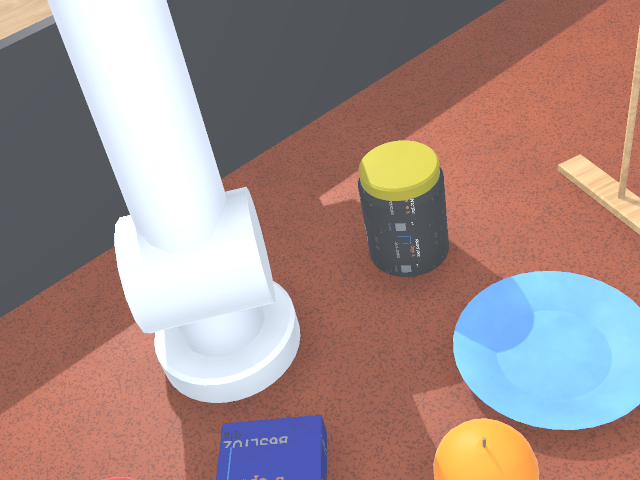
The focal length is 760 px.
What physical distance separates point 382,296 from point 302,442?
188 millimetres

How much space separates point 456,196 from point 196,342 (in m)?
0.333

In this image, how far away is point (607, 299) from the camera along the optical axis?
675 millimetres

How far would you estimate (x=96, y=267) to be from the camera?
33.26 inches

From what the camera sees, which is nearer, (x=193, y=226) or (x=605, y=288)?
(x=193, y=226)

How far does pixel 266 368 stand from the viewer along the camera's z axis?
2.190 feet

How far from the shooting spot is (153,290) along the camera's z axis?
0.599m

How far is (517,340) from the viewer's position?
0.672 m

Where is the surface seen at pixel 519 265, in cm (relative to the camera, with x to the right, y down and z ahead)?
(19.5, 2.5, 74.0)

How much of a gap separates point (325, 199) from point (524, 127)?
9.94 inches

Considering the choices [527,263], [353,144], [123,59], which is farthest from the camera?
[353,144]

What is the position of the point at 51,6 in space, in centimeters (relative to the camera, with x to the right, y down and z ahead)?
(-18.2, -15.8, 51.5)

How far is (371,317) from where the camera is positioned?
2.378ft

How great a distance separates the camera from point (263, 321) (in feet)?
2.287

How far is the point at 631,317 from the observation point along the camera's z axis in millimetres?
656

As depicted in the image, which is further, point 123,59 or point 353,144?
point 353,144

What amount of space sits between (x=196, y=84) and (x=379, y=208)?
0.327m

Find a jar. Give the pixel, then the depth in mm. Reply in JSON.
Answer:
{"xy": [404, 208], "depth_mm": 684}
